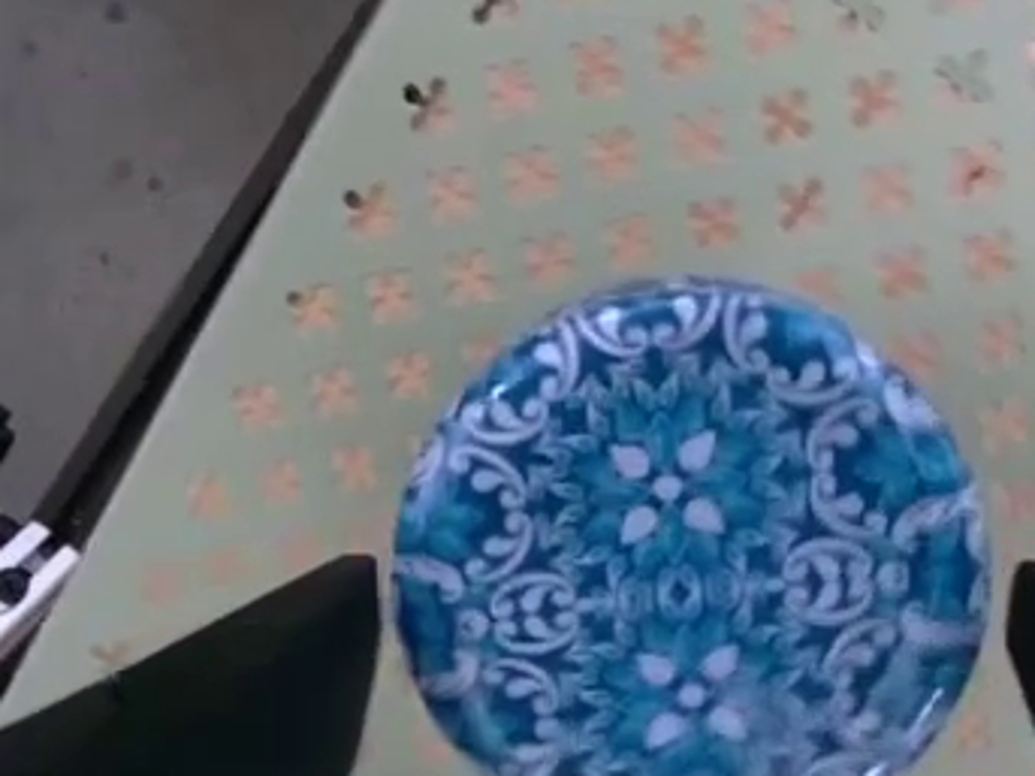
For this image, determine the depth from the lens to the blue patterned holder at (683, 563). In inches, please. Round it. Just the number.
4
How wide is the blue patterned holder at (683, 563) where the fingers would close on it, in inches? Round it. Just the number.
2
